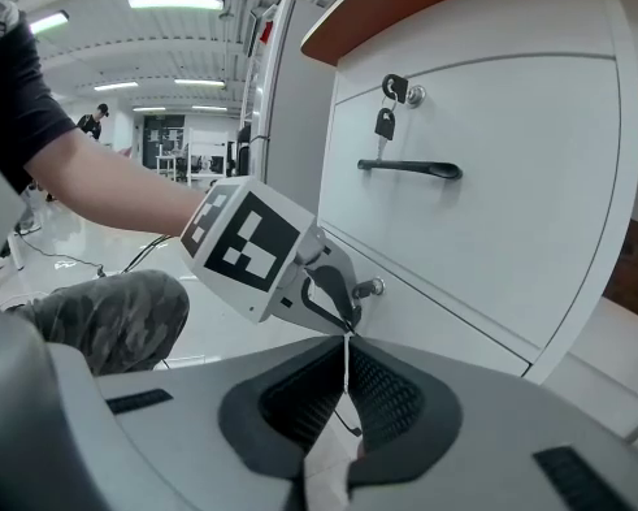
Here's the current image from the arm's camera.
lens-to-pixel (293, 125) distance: 36 inches.
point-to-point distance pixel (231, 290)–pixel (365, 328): 7 inches.
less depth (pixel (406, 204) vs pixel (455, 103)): Pixel (455, 103).
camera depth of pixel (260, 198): 5 inches.
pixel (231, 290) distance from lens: 5 inches.
